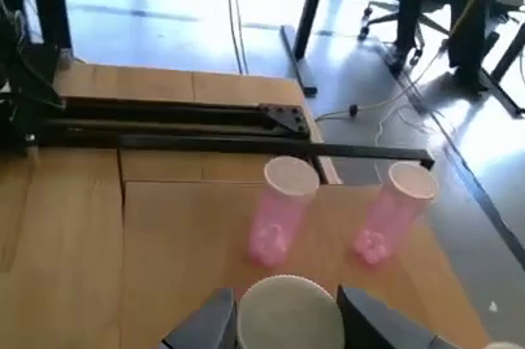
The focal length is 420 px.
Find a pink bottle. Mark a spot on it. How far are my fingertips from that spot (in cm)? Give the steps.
Where the fingertips would meet: pixel (291, 303), depth ≈ 10.9 cm
Pink bottle: pixel (291, 179), depth ≈ 19.4 cm
Forward = object depth - fingertip depth = 19.4 - 10.9 = 8.5 cm
Right of the fingertips ≈ 0.8 cm
Down from the fingertips ≈ -4.2 cm
Total distance = sqrt(forward^2 + right^2 + down^2) = sqrt(8.5^2 + 0.8^2 + (-4.2)^2) = 9.5 cm
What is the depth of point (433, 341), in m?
0.074
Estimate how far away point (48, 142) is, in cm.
46.9
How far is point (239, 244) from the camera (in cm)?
24.4
